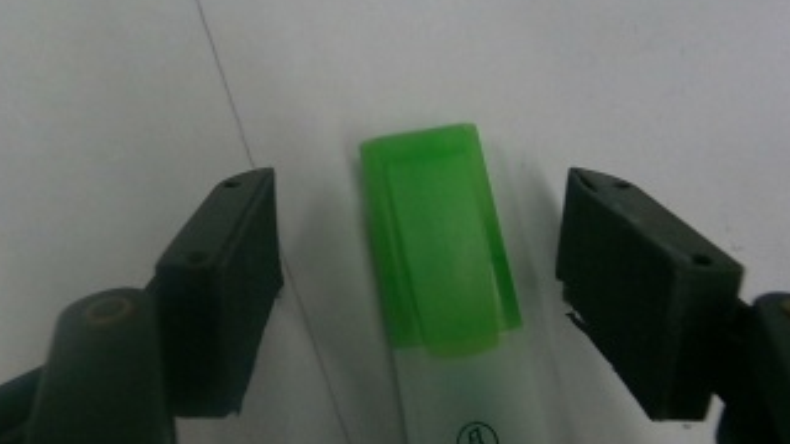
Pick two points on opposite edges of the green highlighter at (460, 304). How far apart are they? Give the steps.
Physical size ~ 2.3 cm
Endpoints: (387, 318), (515, 294)
Size in pixels = sqrt((515 - 387)**2 + (318 - 294)**2) = 130 px
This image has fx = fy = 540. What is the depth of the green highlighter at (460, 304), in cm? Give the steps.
Distance = focal length * physical size / size in pixels = 540 * 2.3 / 130 = 9.6 cm
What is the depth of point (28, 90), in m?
0.117
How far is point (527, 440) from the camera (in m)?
0.089
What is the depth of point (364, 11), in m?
0.120
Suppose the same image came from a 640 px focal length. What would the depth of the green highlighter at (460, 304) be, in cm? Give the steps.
Distance = focal length * physical size / size in pixels = 640 * 2.3 / 130 = 11.3 cm
